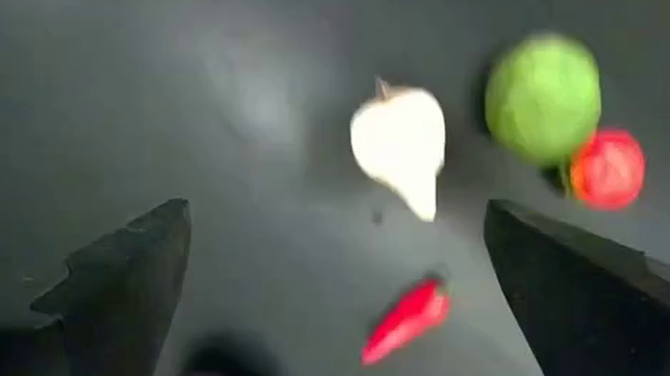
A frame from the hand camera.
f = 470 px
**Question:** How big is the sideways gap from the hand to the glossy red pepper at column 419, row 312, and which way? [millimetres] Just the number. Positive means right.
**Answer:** +46

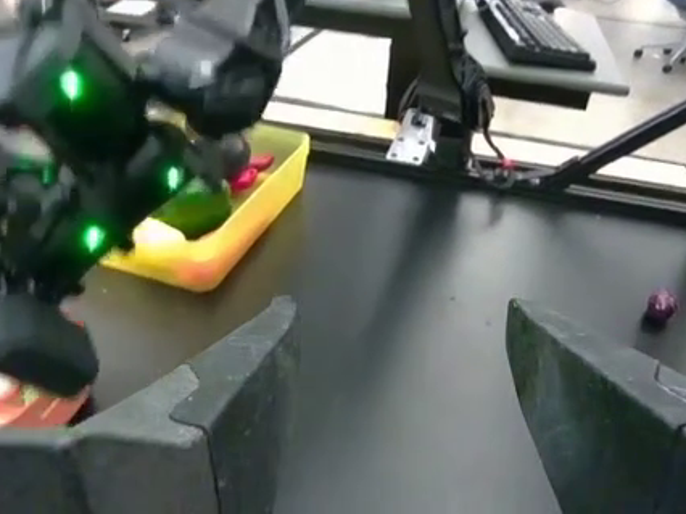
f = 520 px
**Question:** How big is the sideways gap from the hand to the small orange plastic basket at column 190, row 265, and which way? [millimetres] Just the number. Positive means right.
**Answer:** -166

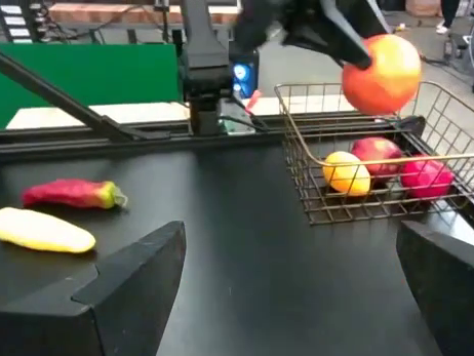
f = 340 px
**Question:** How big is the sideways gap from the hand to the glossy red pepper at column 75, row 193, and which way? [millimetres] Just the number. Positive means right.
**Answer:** -261

